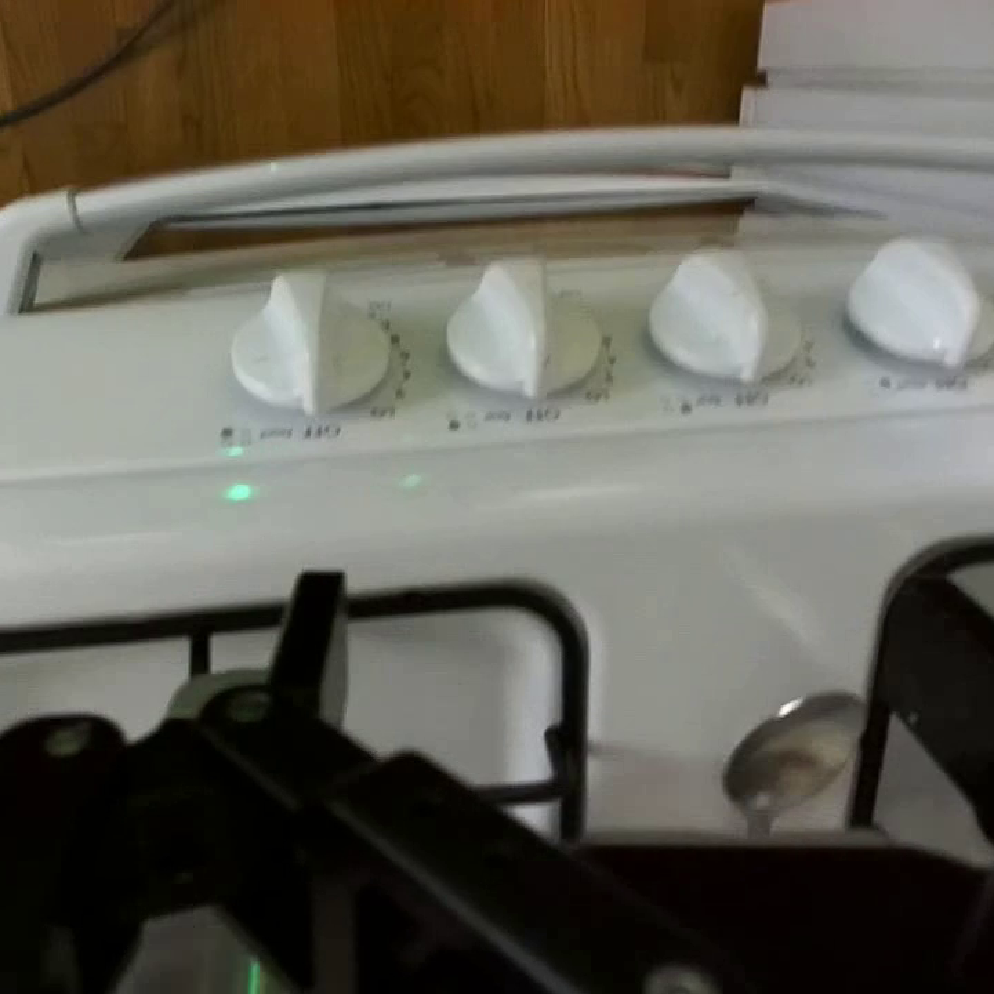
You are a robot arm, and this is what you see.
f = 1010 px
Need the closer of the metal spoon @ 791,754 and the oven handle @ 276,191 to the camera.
The metal spoon
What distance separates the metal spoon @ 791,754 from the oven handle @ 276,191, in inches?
11.4 inches
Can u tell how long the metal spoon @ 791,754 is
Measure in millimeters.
54 millimeters
